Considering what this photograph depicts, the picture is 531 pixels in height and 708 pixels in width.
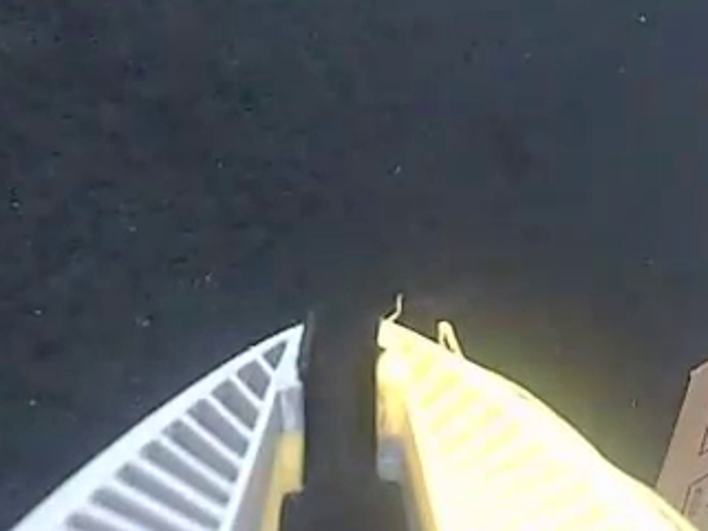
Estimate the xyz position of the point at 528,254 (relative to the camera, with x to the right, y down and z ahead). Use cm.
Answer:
(4.6, -0.3, 26.1)

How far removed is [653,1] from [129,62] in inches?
8.41

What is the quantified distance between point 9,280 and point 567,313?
137 millimetres

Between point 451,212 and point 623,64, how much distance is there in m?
0.112

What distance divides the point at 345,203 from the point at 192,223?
40 mm

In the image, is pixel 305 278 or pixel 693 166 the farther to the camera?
pixel 693 166

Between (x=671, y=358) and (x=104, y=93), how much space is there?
0.163 m

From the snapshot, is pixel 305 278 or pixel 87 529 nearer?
pixel 87 529

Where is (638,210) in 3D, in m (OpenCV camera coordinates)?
(0.085, -0.016, 0.292)

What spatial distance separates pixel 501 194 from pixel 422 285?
0.145 feet

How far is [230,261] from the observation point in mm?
216

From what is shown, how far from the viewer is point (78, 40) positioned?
0.223 m

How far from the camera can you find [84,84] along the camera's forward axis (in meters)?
0.219

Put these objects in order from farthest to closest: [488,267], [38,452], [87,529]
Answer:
[488,267]
[38,452]
[87,529]

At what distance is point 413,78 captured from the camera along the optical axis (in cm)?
27.8

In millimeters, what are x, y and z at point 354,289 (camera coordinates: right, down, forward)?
(0, 5, 228)

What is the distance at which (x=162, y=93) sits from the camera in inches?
8.98

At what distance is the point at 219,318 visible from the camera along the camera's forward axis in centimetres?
20.9

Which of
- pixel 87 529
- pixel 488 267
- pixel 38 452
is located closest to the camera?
pixel 87 529

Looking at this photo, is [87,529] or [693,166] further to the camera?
[693,166]

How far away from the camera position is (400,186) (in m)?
0.250

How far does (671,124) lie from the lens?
0.322 metres

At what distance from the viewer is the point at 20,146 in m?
0.205
